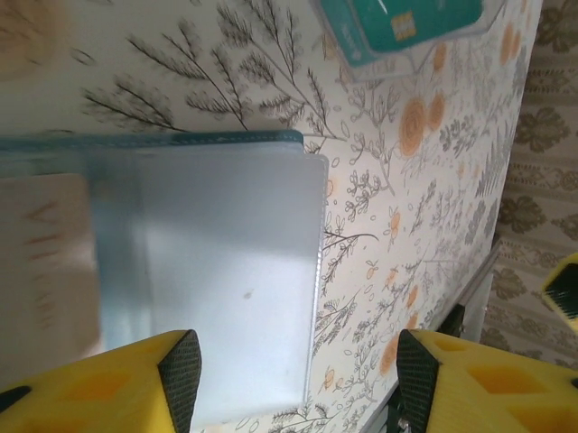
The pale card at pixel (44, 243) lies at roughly 81 mm from the camera.
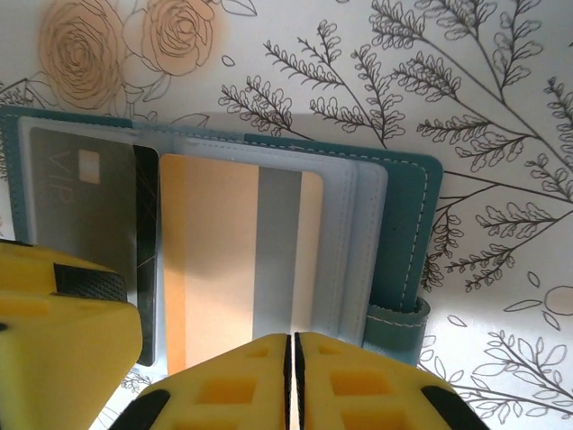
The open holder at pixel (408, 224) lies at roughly 97 mm from the camera.
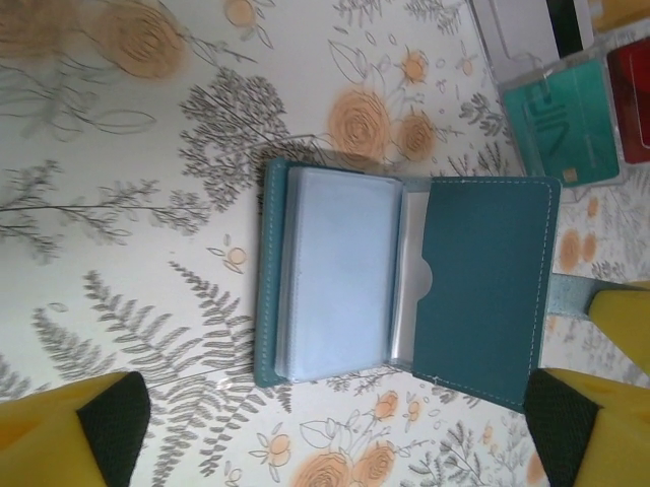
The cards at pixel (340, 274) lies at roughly 187 mm from the camera.
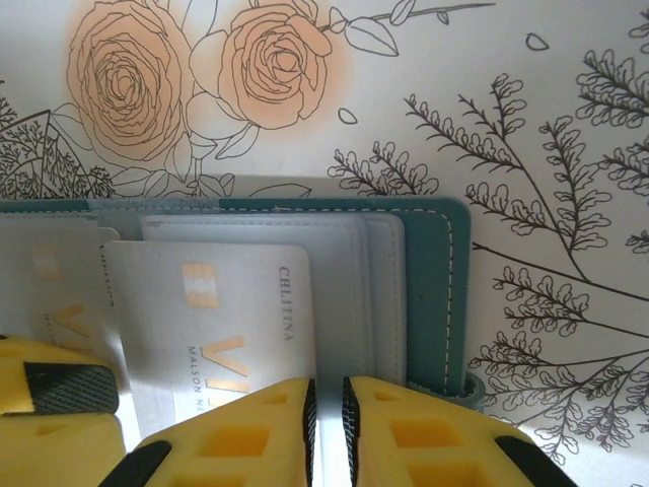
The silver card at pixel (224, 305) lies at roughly 93 mm from the camera.
